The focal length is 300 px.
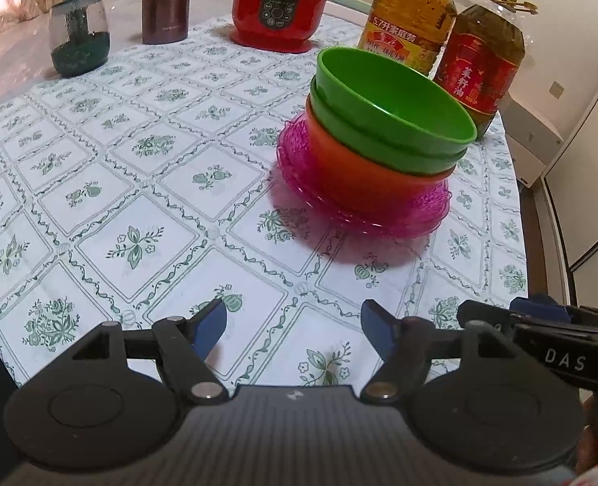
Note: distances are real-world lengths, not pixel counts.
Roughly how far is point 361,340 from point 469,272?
0.543 ft

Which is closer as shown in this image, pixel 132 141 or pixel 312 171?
pixel 312 171

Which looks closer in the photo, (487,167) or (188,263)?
(188,263)

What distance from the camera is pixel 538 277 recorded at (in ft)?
3.683

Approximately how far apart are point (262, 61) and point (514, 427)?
2.018ft

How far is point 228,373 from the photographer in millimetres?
184

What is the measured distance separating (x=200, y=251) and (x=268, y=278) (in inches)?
2.38

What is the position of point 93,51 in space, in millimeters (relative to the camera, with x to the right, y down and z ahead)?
(-379, -351, 364)

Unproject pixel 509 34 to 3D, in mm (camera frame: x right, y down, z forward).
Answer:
(385, -372, 335)

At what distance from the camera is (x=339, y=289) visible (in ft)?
0.791

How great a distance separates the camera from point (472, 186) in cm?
40.4

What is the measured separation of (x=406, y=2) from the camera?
0.394 metres

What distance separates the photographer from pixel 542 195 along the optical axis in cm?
142.3

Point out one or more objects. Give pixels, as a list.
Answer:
- bare tabletop [6,71]

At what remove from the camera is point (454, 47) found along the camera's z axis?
1.397ft

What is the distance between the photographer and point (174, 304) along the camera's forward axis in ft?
0.661

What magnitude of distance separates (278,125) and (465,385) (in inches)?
14.60

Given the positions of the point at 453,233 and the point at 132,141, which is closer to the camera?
the point at 132,141
